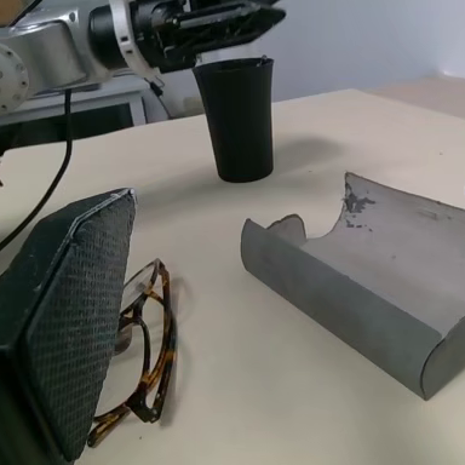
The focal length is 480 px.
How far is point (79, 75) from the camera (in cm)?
36.3
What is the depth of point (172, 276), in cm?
33.2
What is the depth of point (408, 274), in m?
0.30
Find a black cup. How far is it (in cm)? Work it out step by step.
Pixel: (242, 161)
Opposite edges: (208, 122), (271, 118)
Apparent size = √((271 − 208)² + (122 − 118)²) = 63 px
Physical size ≈ 6.3 cm
Depth = focal length × physical size ÷ apparent size = 480 × 6.3 ÷ 63 = 48.0 cm
